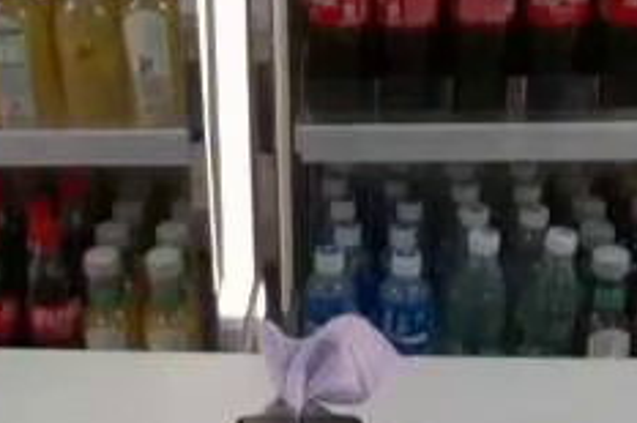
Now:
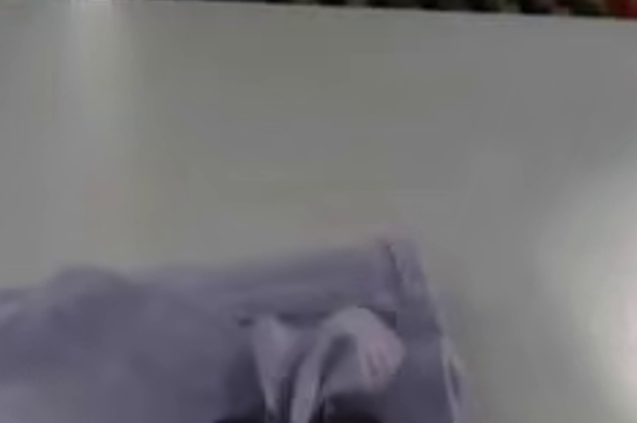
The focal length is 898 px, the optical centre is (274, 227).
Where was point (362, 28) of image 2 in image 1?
[611, 413]
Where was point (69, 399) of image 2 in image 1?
out of view
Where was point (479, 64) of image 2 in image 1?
out of view
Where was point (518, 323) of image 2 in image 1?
out of view
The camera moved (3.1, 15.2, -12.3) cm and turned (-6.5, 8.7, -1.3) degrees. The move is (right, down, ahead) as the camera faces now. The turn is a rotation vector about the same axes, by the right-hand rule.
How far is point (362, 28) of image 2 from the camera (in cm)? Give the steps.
Match in image 1: (611, 413)
Lens distortion: small
Without the rotation = (611, 413) rotated by (6.5, -8.7, 1.3) degrees = (456, 309)
Disparity in y = 309 - 28 = 281 px
Pixels from centre = 309 - 227 = 82 px
Depth = (focal length * move down - pixels from centre * move ahead) / disparity = (898 * 15.2 - 82 * (-12.3)) / 281 = (13649.6 - (-1008.6)) / 281 = 14658.2 / 281 = 52.2 cm
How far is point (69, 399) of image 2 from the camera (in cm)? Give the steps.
Match in image 1: out of view, so can't triangulate
Estimated depth ~ 25.8 cm
